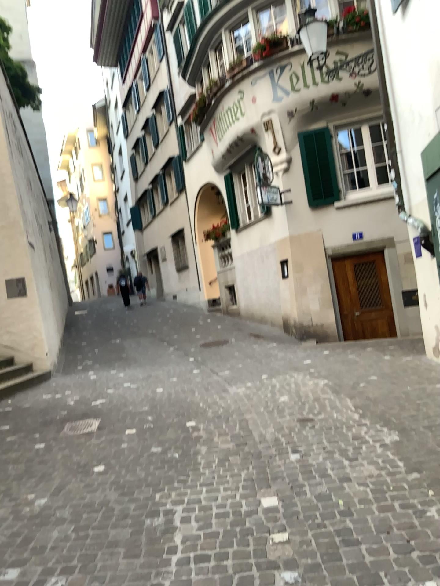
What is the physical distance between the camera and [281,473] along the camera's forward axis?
3.26 meters

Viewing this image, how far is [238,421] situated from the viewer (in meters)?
4.69

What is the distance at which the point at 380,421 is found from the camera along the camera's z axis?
13.3 feet

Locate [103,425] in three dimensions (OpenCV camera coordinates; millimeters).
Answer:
(-1164, 1400, 4914)

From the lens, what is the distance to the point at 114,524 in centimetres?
281

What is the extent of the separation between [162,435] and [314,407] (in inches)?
58.3

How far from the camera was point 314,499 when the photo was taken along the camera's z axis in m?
2.83

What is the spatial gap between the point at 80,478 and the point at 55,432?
142 centimetres

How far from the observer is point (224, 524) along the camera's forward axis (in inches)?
106

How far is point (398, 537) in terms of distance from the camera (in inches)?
92.6

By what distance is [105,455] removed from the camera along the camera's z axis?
158 inches

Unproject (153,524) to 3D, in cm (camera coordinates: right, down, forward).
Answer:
(-37, 134, 276)

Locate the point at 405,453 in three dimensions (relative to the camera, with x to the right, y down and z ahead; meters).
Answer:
(1.26, 1.13, 3.31)

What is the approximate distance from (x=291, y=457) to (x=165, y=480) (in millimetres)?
911

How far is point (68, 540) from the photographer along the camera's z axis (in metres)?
2.67
